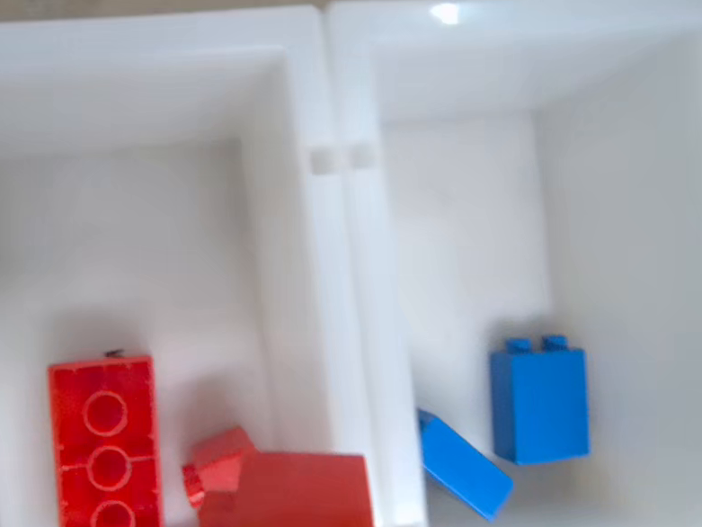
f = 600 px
The point at (430, 226) appears at a camera distance of 24 cm.
The camera is separated from the point at (214, 342) by 21 cm.
The point at (77, 328) is farther from the camera than the point at (265, 106) by 3 cm.
